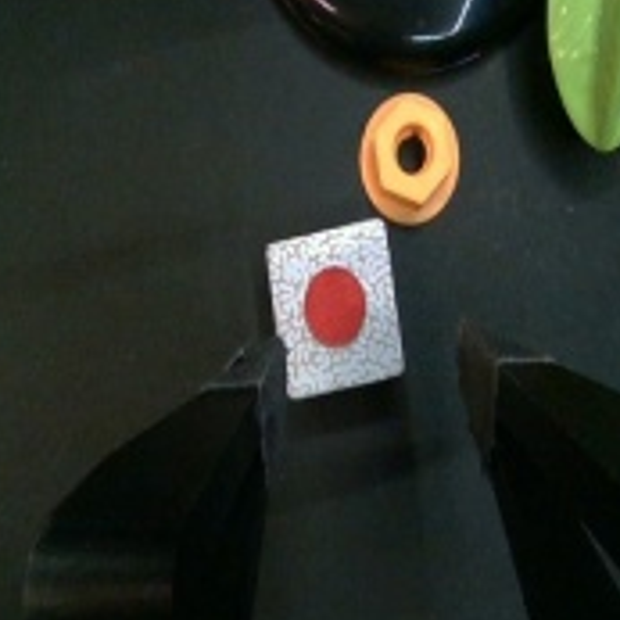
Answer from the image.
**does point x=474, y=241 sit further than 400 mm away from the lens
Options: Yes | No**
No

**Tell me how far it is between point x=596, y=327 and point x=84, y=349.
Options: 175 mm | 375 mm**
175 mm

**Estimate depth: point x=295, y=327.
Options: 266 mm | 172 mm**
172 mm

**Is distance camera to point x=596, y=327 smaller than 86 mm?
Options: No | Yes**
No

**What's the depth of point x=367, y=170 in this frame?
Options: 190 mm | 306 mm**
190 mm

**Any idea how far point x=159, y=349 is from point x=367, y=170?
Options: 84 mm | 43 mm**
84 mm

